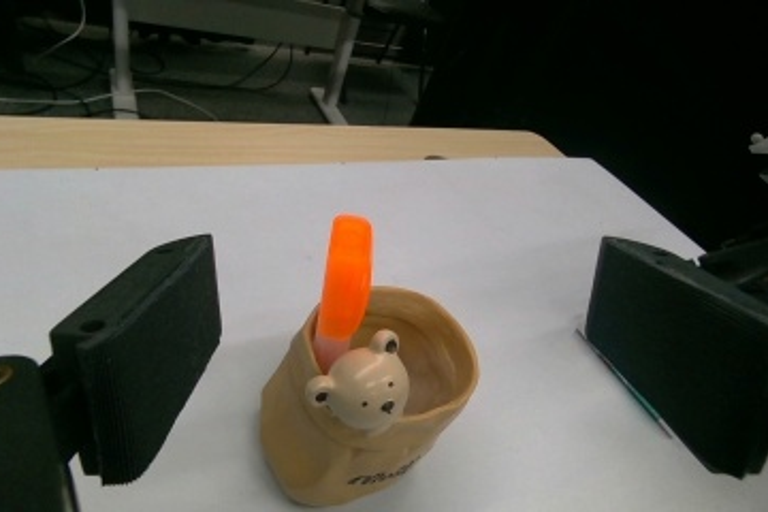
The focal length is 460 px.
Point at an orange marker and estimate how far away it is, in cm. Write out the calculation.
Position in the image: (346, 282)
Edge pixels: (323, 289), (367, 297)
Span in the image = sqrt((367 - 323)^2 + (297 - 289)^2) = 45 px
Physical span ≈ 1.5 cm
Distance from the camera = focal length * physical span / span in the image = 460 * 1.5 / 45 = 15.3 cm
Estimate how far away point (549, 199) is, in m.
0.503
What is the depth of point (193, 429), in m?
0.220
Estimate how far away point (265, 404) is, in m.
0.214
